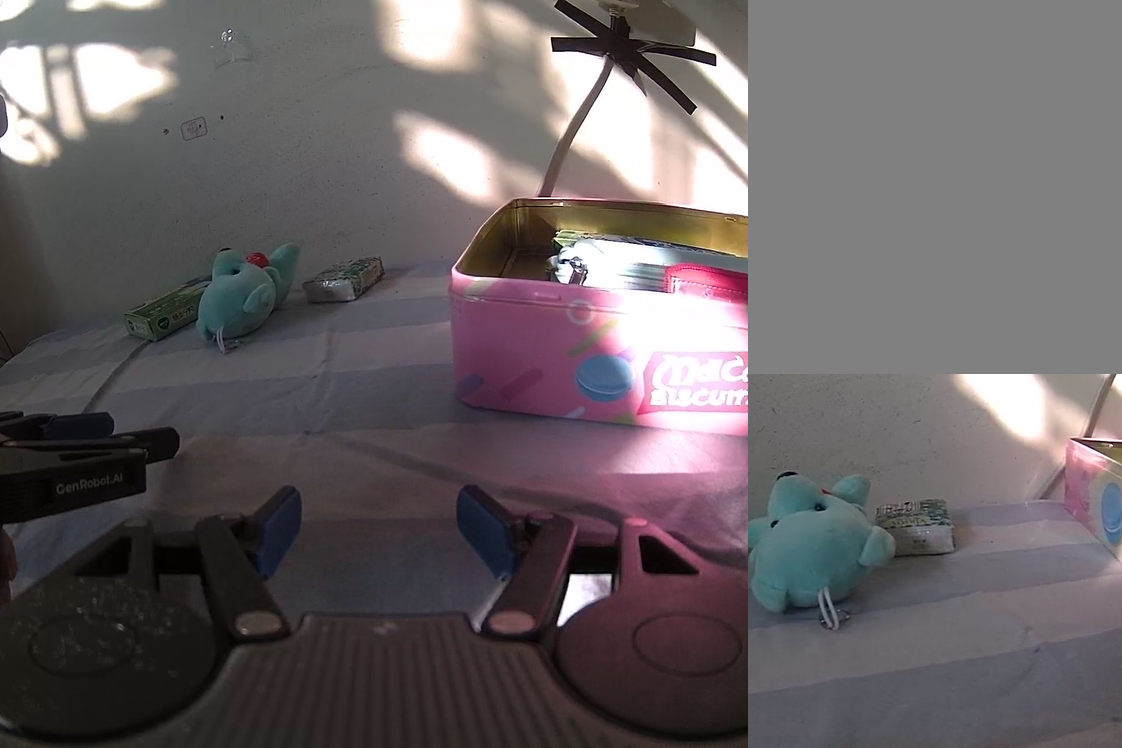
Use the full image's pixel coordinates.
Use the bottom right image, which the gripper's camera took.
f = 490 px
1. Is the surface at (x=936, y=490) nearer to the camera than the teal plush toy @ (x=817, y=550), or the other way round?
The teal plush toy @ (x=817, y=550).
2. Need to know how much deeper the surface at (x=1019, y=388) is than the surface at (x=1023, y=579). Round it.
6 in.
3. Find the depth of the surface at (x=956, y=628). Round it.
10 in.
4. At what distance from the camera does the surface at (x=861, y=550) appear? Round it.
11 in.
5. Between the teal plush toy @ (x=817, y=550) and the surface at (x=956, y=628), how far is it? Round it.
3 in.
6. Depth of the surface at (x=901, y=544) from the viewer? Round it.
14 in.
